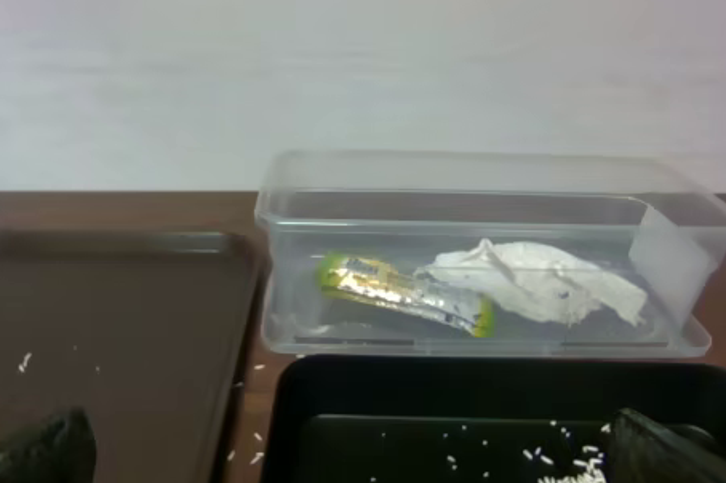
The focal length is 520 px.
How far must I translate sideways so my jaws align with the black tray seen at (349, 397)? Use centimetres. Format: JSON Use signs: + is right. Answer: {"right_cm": 0.3}
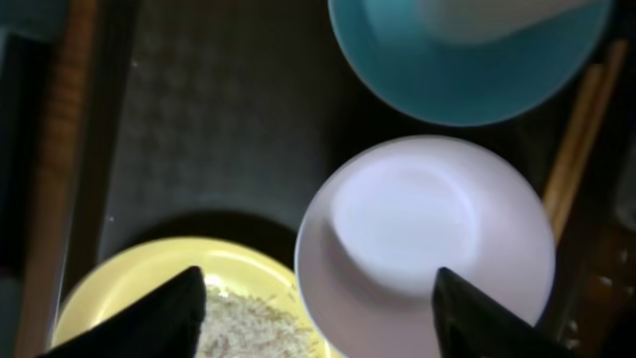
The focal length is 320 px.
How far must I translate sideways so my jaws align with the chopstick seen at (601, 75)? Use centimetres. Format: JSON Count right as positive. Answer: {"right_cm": 16.3}
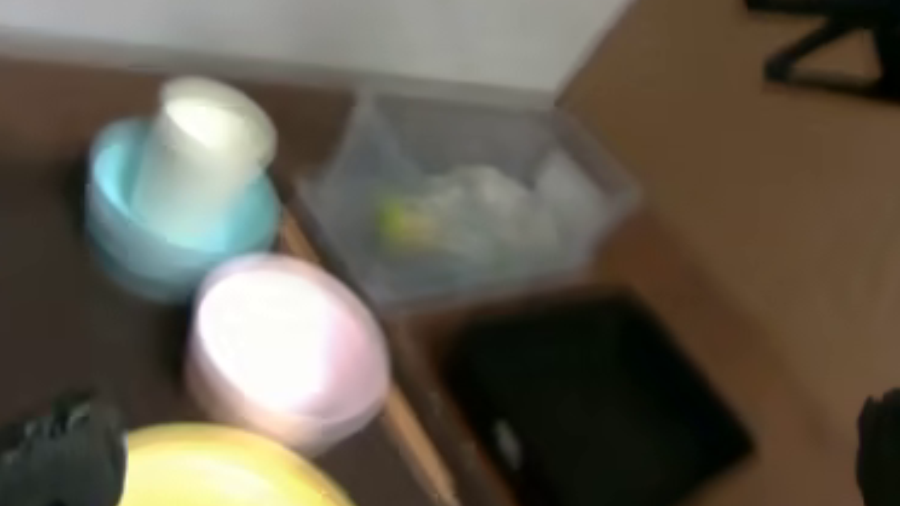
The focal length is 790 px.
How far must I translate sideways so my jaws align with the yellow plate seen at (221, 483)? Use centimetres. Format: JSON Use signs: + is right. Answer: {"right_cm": -13.5}
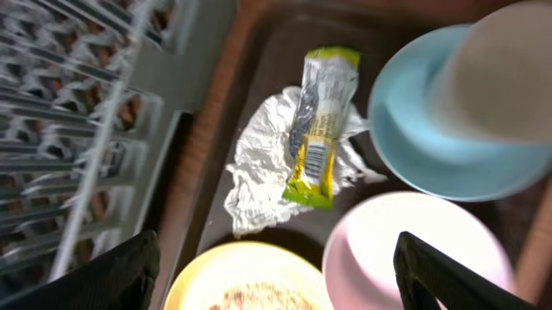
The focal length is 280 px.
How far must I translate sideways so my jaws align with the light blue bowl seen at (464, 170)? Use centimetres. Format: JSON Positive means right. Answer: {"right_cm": 14.6}
